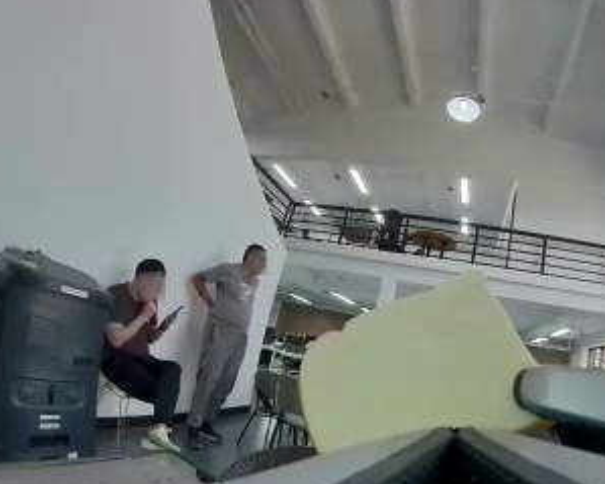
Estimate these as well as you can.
> The point at [249, 73] closer than the point at [367, 434]?
Nope
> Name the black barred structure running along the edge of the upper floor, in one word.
Railing
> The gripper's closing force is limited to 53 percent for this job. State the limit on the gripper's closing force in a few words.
53 percent
> Taking 0.2 m as the threshold, is the spot at [407, 363] beyond it from the camera?
Nope
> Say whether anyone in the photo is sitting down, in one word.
Yes
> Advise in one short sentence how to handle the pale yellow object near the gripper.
Hold it gently but securely so that it doesn't bend or slip.
